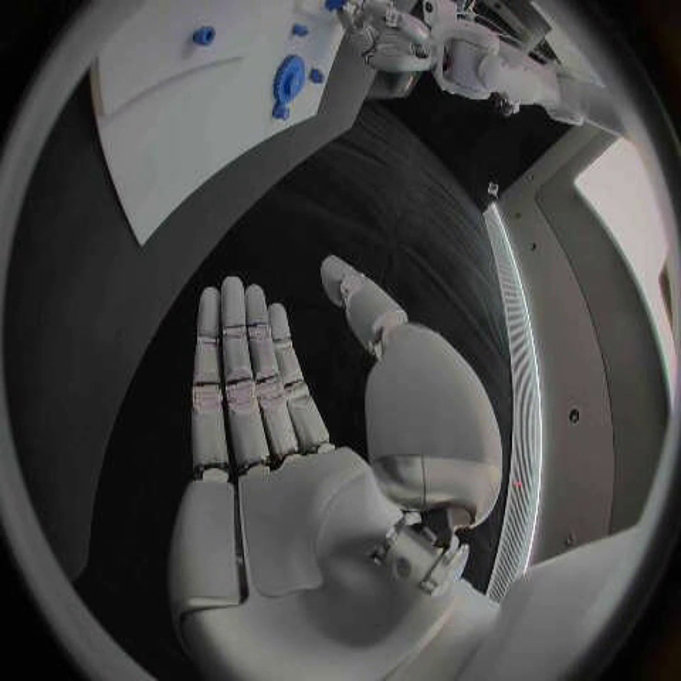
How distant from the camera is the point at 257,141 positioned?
21.0 centimetres

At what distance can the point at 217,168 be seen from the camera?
0.174 meters
